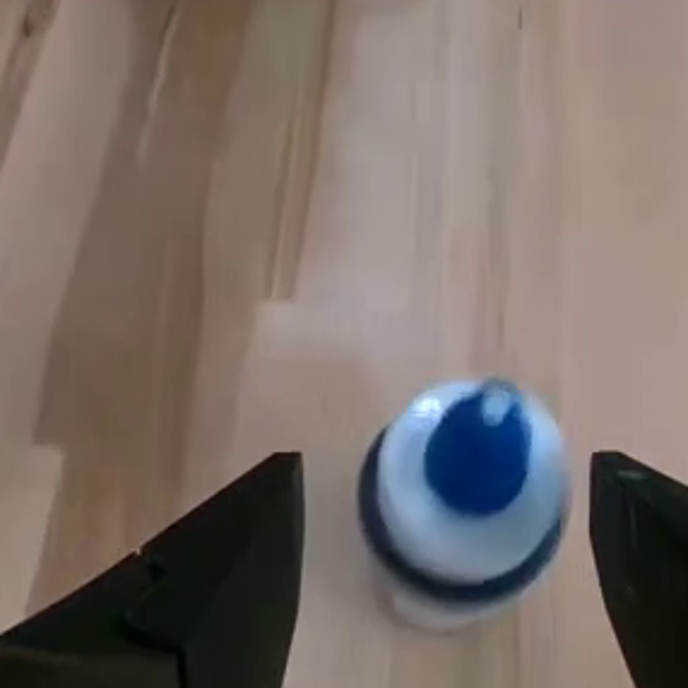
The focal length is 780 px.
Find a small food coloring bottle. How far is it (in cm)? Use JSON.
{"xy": [470, 506], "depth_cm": 10.5}
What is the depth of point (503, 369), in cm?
21.7
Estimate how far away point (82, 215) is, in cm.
24.0
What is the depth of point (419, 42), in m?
0.265
